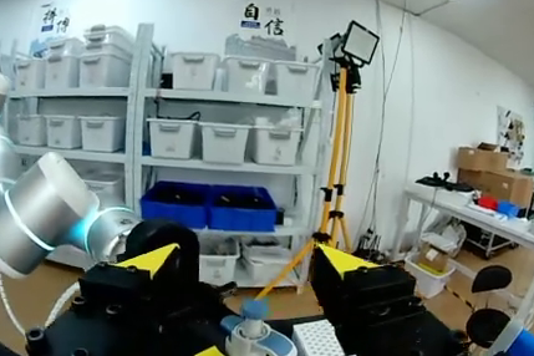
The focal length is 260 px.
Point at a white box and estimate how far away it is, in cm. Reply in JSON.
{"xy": [223, 140], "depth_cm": 149.5}
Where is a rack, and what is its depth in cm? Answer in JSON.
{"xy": [142, 92], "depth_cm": 147.3}
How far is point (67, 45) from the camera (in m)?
1.388
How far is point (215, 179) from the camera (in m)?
2.136
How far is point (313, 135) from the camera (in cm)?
198.2
